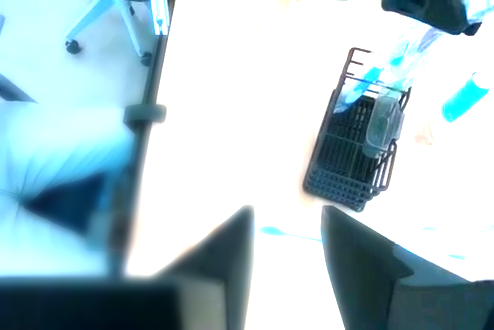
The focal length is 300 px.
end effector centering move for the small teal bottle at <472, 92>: 24 cm right, 1 cm up.
